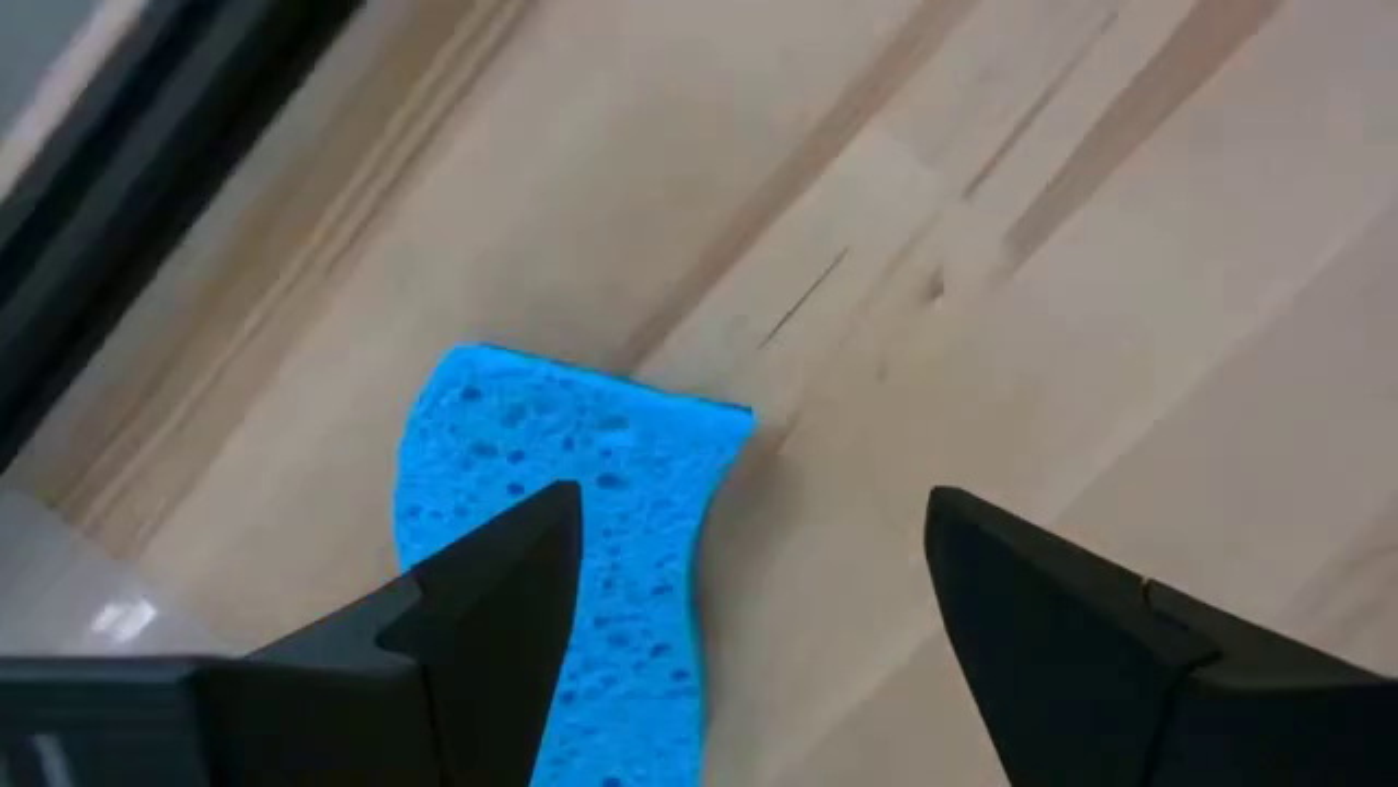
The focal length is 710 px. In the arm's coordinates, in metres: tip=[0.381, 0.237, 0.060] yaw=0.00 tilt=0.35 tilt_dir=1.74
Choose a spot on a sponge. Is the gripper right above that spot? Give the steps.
Sponge: at (630, 556)
Going straight down, the gripper lands at: (764, 488)
Error right in the image ≈ -0.026 m
Error up in the image ≈ -0.011 m
Image right, in the arm's axes = (cos(yaw), sin(yaw)) = (cos(0.00), sin(0.00)) = (1.000, 0.000)
Image up, in the arm's axes = (-sin(yaw), cos(yaw)) = (0.000, 1.000)
Move = error right × image right + error up × image up = -0.026 × (1.000, 0.000) + (-0.011) × (0.000, 1.000) = (-0.026, -0.011) m
Goal = tip + move = (0.381, 0.237) + (-0.026, -0.011) = (0.355, 0.226) m
Length of the move = √((-0.026)² + (-0.011)²) = 0.028 m
Lined up (within 0.02 m)? 0.028 ≥ 0.02, so no
